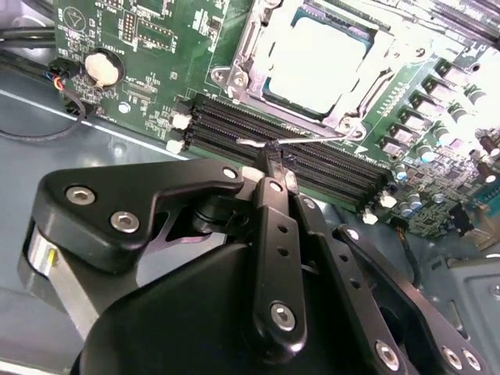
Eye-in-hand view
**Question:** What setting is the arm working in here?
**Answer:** Inside an open computer case

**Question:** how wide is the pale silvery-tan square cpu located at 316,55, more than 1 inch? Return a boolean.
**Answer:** True

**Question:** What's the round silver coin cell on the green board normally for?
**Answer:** It keeps the board's clock and saved settings powered when the main power is off.

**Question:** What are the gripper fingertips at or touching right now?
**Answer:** The fingertips appear to be at the thin metal lever beside the CPU socket.

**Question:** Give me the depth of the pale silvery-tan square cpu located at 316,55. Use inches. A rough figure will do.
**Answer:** The photo places the pale silvery-tan square cpu located at 316,55 at a depth of 6 inches.

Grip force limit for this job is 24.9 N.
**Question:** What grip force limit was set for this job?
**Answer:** The grip force limit is 24.9 N.

